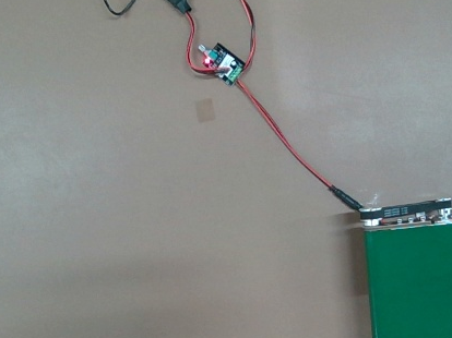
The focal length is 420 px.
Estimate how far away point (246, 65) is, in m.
0.565
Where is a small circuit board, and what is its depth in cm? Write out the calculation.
Pixel: (218, 57)
Opposite edges: (201, 45), (238, 75)
Size in the image = √((238 - 201)² + (75 - 45)²) = 48 px
Physical size ≈ 6.5 cm
Distance = focal length × physical size / size in the image = 420 × 6.5 / 48 = 56.9 cm
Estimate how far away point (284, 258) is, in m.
0.590
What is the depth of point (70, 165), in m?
0.589
